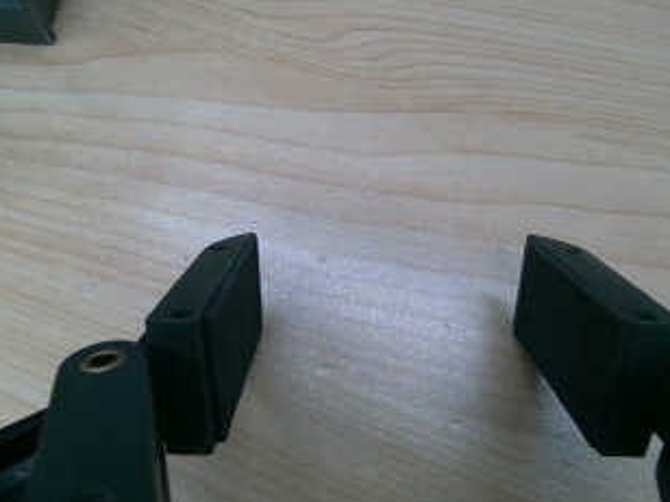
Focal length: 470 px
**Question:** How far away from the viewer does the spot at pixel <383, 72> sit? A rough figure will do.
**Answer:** 6 inches

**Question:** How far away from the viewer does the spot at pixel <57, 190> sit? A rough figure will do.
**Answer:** 5 inches

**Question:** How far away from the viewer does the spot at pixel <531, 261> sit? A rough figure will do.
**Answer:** 3 inches

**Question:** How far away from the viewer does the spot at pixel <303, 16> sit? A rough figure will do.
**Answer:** 6 inches

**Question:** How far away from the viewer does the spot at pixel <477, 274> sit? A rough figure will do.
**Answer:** 5 inches

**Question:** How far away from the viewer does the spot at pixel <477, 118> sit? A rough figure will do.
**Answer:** 6 inches

